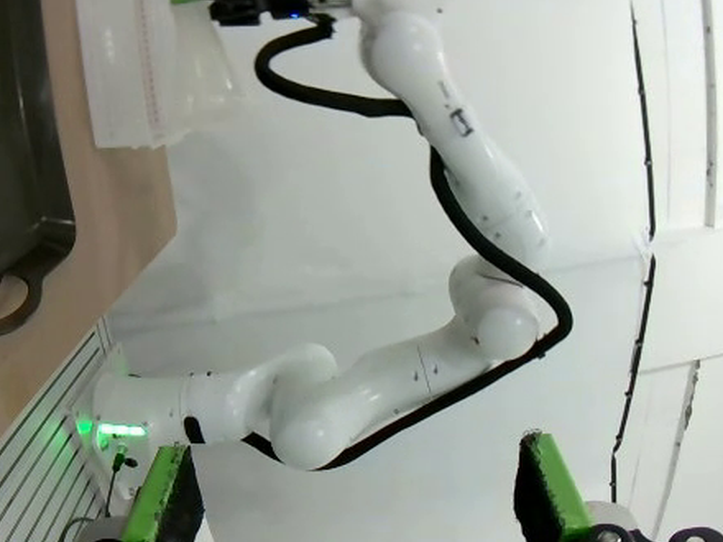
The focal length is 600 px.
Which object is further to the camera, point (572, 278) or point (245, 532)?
point (245, 532)

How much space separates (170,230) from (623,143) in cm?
123.5

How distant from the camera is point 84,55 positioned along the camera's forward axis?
60.9cm

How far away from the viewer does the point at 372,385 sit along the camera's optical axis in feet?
2.851

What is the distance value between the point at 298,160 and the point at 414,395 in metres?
0.939

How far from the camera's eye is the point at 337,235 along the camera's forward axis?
1.708 metres

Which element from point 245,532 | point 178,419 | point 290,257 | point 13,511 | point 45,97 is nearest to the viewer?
point 45,97

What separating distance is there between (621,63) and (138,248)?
4.384ft

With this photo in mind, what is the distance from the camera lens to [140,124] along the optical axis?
63.9cm

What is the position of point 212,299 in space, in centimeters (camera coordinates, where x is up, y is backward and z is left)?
(-8.7, -175.3, 44.6)

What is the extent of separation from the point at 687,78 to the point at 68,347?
5.489 ft

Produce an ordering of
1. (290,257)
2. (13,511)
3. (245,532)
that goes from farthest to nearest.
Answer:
(245,532) → (290,257) → (13,511)

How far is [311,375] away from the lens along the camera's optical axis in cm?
92.8

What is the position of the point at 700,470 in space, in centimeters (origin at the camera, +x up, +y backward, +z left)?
(-78.0, -199.7, -134.0)

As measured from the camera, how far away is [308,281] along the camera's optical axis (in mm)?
1754

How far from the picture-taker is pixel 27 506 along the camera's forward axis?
63.1 centimetres

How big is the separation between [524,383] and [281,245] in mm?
848

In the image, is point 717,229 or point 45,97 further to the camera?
point 717,229

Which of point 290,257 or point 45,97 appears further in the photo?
point 290,257

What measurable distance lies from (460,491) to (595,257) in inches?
35.11

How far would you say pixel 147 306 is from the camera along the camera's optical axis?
5.710 ft

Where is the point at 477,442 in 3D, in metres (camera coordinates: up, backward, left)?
(-0.548, -1.834, -0.373)

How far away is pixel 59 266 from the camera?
1.761 ft
